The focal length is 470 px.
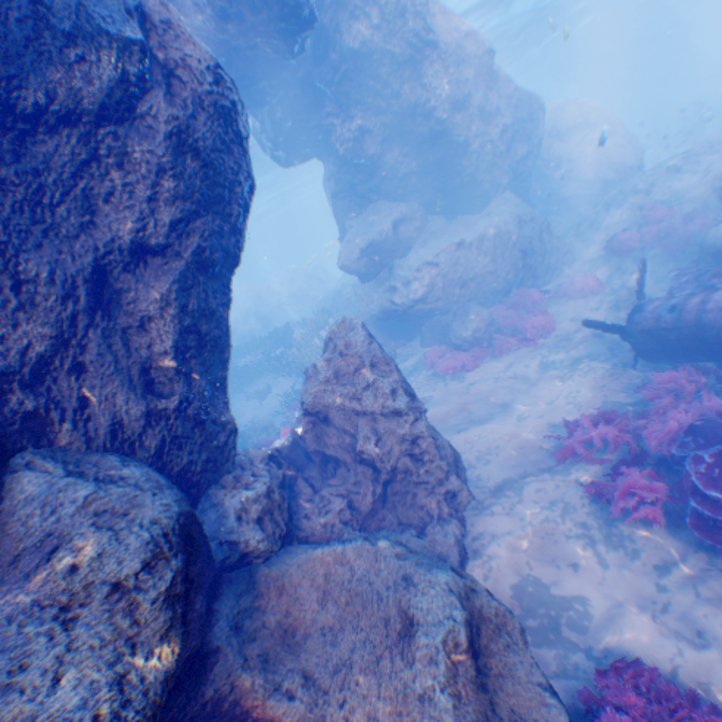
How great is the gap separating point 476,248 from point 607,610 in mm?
12267

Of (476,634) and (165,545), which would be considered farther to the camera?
(476,634)

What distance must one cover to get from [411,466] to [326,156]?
14.5m

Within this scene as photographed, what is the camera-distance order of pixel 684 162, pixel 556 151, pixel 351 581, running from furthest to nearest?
pixel 556 151
pixel 684 162
pixel 351 581

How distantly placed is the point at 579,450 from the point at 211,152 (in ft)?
26.8

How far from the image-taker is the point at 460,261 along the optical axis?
16.2m

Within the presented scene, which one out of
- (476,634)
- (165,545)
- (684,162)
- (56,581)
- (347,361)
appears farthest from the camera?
(684,162)

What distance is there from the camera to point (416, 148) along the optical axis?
56.1 ft

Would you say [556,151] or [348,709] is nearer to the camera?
[348,709]

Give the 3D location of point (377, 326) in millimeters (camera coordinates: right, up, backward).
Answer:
(656, 1287, -18231)

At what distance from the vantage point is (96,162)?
5.27 meters

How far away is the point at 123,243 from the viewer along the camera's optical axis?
5.50 meters

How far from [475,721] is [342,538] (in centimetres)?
269

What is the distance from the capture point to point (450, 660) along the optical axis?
4413mm

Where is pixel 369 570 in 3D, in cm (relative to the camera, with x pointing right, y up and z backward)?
(10, -266, -582)

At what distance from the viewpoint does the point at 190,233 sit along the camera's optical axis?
603 cm

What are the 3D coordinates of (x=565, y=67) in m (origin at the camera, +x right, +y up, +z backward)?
(19.76, 28.30, -47.11)

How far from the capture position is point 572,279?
1630cm

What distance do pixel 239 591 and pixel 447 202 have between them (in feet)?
56.3

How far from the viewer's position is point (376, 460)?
7878mm

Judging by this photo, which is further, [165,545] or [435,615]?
[435,615]

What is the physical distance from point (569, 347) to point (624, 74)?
4386 cm

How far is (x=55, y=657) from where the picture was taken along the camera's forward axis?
110 inches
